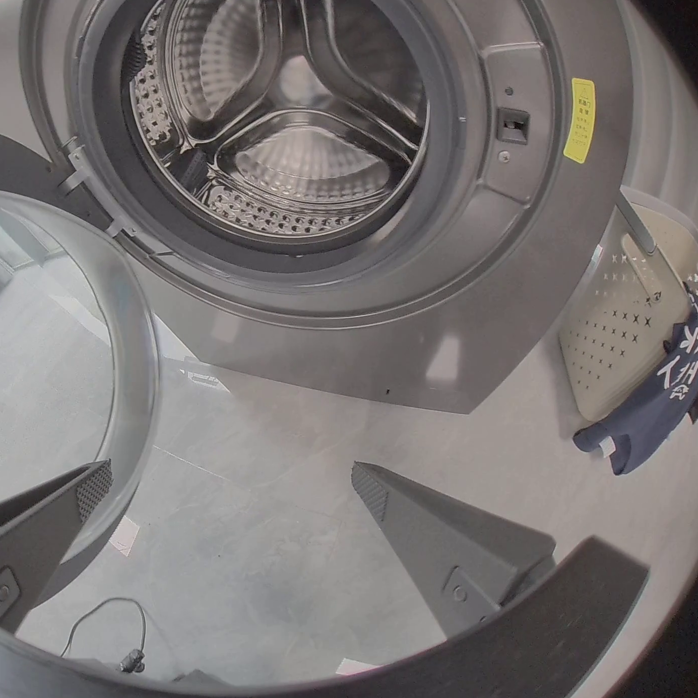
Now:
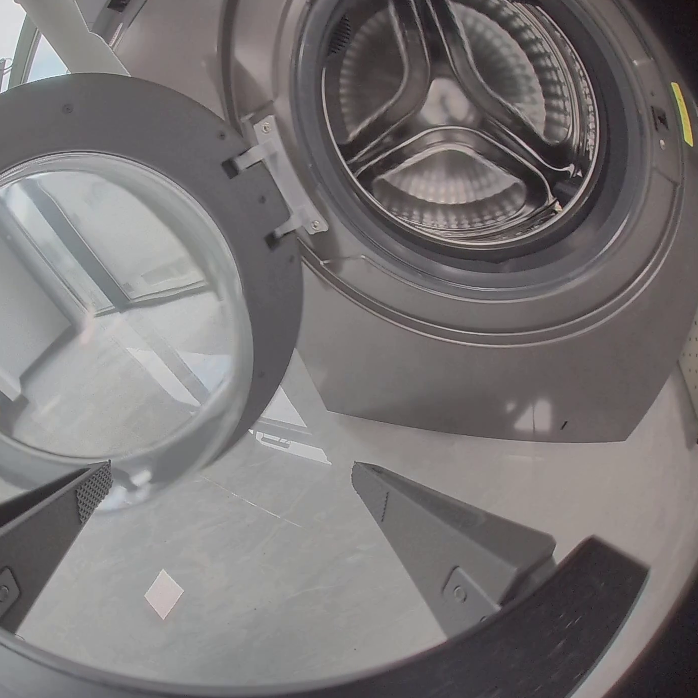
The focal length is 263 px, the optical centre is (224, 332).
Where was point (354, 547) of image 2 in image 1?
[218, 475]
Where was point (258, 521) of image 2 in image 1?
[152, 456]
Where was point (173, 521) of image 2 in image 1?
[92, 462]
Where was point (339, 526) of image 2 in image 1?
[209, 458]
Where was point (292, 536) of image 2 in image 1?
[175, 467]
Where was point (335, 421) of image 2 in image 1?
[211, 370]
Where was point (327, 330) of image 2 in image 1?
[174, 305]
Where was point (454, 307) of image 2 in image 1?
[255, 296]
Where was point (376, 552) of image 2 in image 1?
[235, 479]
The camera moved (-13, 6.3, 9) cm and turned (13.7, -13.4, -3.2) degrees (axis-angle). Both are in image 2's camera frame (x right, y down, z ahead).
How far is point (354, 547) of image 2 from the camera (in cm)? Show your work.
Match in image 1: (218, 475)
Lens distortion: too large to triangulate
Estimated depth ≈ 32.1 cm
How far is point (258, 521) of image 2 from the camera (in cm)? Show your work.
Match in image 1: (152, 456)
Lens distortion: too large to triangulate
Estimated depth ≈ 44.1 cm
